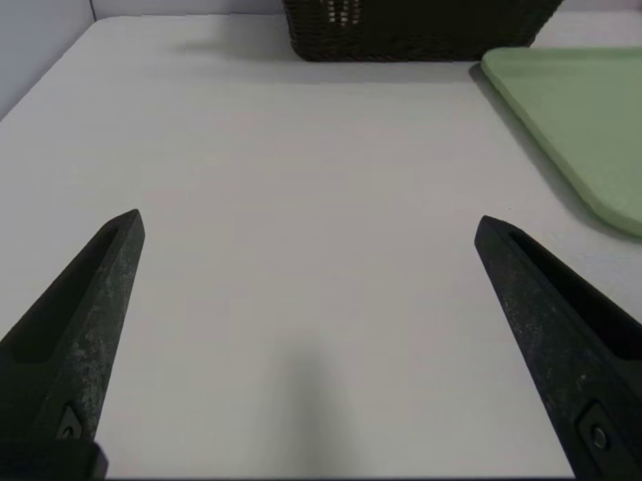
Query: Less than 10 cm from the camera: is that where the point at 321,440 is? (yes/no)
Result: no
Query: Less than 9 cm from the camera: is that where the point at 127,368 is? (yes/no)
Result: no
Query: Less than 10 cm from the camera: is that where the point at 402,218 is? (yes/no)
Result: no
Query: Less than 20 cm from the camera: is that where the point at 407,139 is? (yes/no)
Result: no
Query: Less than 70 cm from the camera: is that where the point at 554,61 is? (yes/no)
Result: yes
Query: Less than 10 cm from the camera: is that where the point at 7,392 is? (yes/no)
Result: yes
